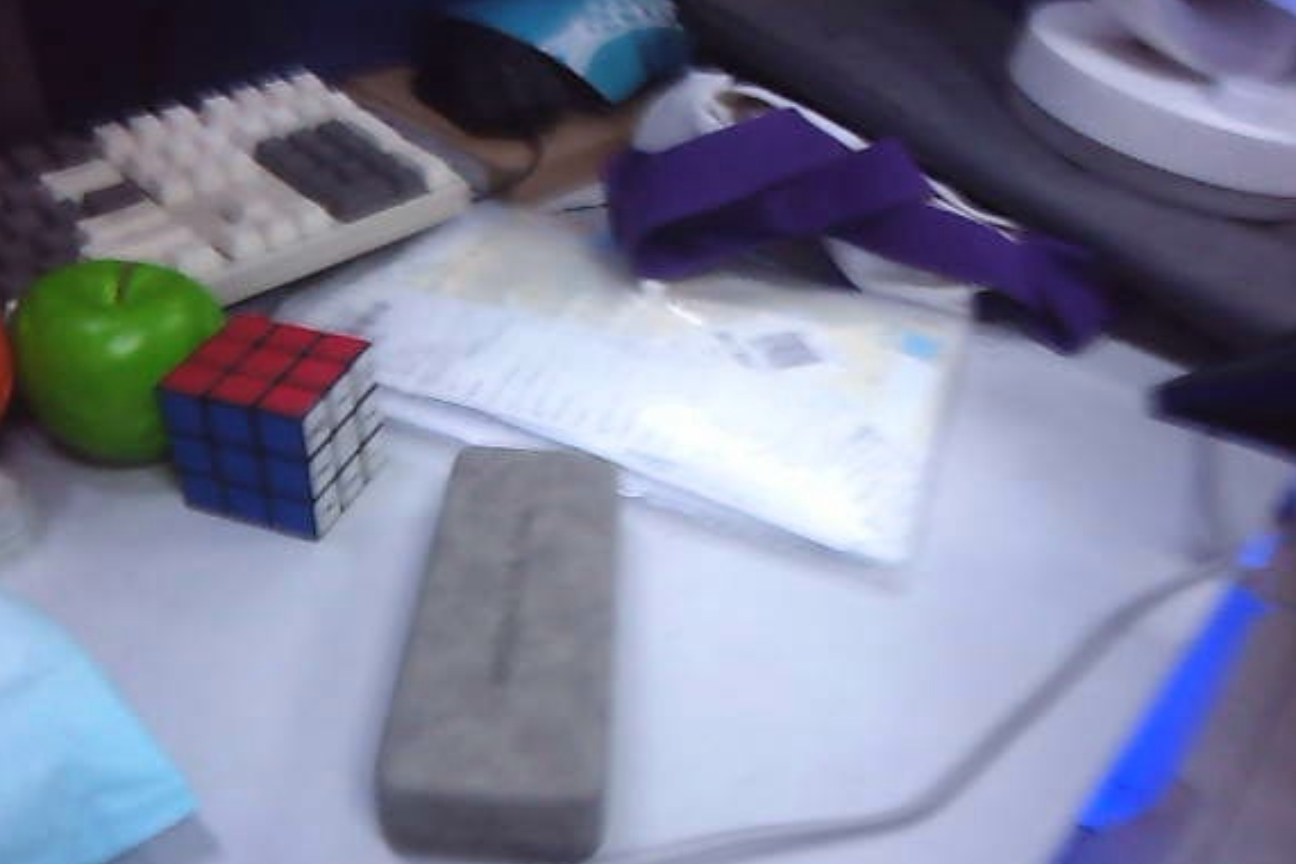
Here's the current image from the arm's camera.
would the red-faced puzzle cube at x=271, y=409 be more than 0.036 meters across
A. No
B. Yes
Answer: B. Yes
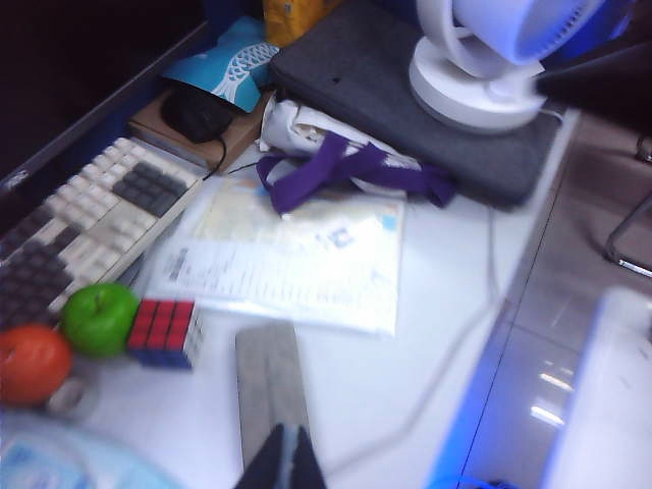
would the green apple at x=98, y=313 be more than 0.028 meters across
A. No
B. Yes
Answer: B. Yes
